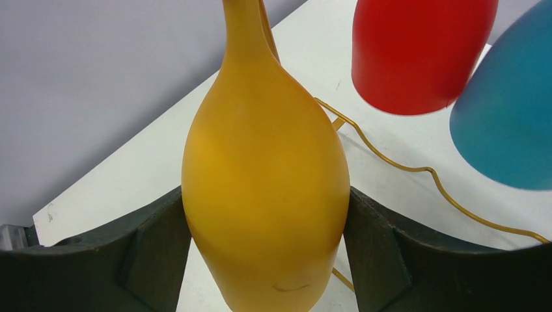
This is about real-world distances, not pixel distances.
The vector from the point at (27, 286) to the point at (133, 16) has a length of 43.5 cm.
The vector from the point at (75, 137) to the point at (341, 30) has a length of 47.5 cm.
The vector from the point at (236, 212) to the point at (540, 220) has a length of 35.8 cm.
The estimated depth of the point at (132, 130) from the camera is 50.6 cm.
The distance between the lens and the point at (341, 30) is 48.7 cm.
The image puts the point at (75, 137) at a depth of 44.8 cm.
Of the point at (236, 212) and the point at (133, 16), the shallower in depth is the point at (236, 212).
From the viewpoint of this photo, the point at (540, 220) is 29.2 cm away.
